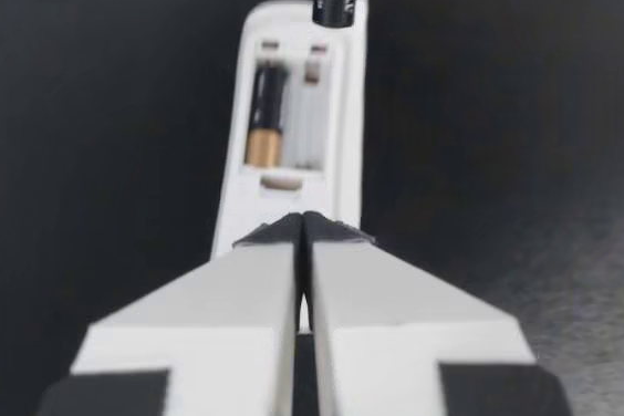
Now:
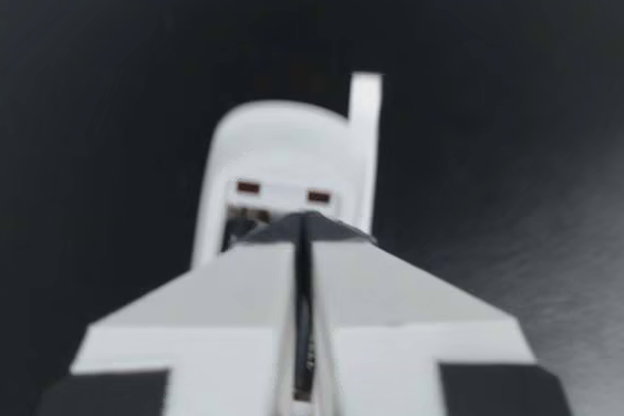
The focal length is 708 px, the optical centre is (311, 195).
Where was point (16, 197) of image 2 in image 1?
[109, 63]
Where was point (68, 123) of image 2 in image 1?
[145, 14]
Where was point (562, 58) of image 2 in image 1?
out of view
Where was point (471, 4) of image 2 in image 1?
out of view
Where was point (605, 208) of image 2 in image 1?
[535, 65]
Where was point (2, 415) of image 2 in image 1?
[102, 205]
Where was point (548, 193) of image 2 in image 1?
[492, 55]
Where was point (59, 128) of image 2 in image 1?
[139, 18]
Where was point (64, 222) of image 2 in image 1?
[144, 79]
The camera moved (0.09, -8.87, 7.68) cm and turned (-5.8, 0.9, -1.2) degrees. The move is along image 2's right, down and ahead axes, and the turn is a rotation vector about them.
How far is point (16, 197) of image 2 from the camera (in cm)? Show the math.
Same point in image 1: (109, 63)
Lens distortion: small
Corrected for the turn = (109, 63) rotated by (5.8, -0.9, 1.2) degrees = (95, -18)
Shift in y = -18 − 197 = -215 px
Pixels from centre = -18 − 195 = -213 px
Depth = (focal length × move down − pixels from centre × move ahead) ÷ shift = (708 × (-8.87) − (-213) × 7.68) ÷ (-215) = (-6279.96 − (-1635.84)) ÷ (-215) = -4644.12 ÷ (-215) = 21.6 cm
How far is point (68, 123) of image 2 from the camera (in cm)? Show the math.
Same point in image 1: (145, 14)
Lens distortion: small
Corrected for the turn = (145, 14) rotated by (5.8, -0.9, 1.2) degrees = (132, -69)
Shift in y = -69 − 123 = -192 px
Pixels from centre = -69 − 195 = -264 px
Depth = (focal length × move down − pixels from centre × move ahead) ÷ shift = (708 × (-8.87) − (-264) × 7.68) ÷ (-192) = (-6279.96 − (-2027.52)) ÷ (-192) = -4252.44 ÷ (-192) = 22.1 cm
